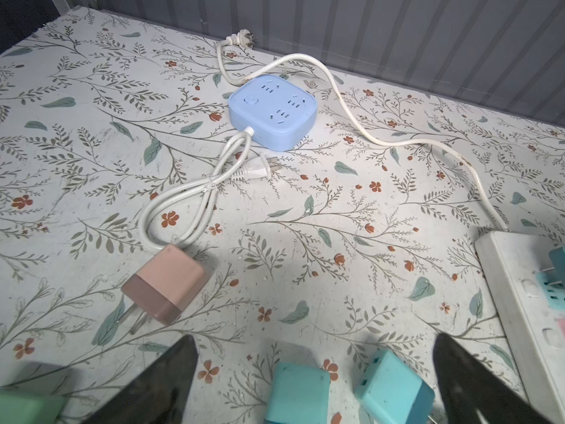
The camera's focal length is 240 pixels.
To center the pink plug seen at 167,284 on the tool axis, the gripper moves 111 millimetres left and 41 millimetres down.
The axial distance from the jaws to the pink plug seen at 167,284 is 80 millimetres.
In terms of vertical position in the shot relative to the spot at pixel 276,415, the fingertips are further up.
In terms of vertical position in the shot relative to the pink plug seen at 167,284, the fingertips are further down.
